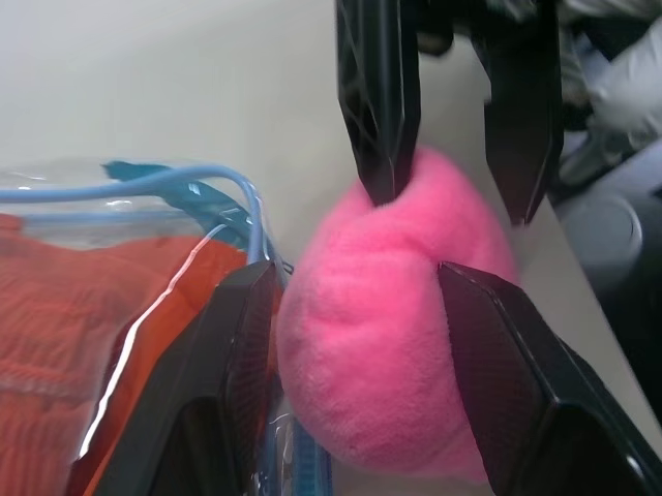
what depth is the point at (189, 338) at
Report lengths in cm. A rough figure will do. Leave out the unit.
7
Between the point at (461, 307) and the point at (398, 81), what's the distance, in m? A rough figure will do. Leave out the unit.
0.06
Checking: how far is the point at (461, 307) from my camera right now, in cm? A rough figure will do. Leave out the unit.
9
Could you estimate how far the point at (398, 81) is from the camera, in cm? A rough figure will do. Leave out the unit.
11
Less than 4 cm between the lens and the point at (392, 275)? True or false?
False
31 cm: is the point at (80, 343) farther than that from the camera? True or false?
False
